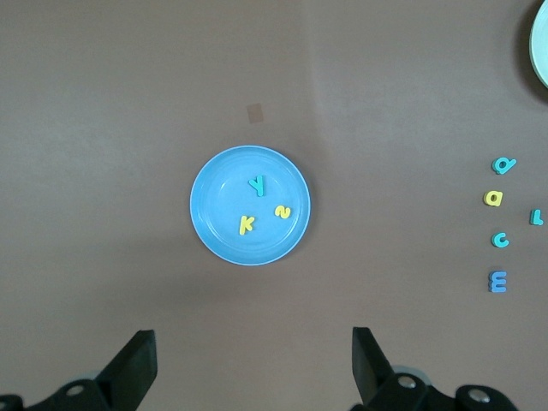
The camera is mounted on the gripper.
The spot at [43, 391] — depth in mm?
627

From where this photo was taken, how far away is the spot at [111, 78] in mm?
550

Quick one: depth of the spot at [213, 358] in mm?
605

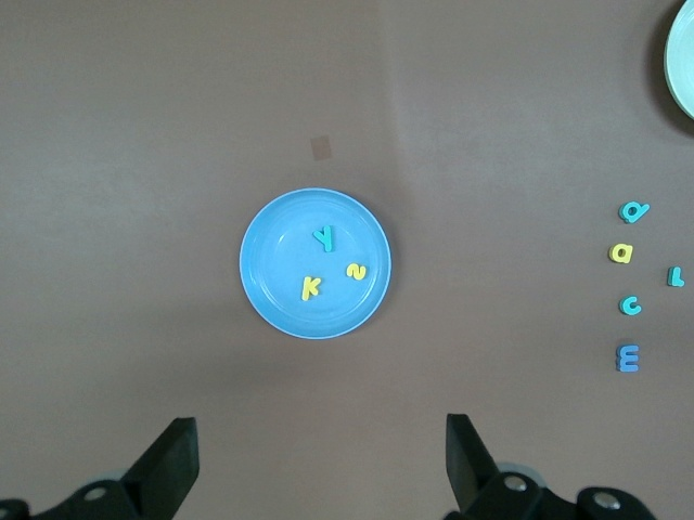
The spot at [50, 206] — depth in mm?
577

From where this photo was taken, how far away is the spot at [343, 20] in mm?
533

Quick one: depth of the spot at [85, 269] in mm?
585

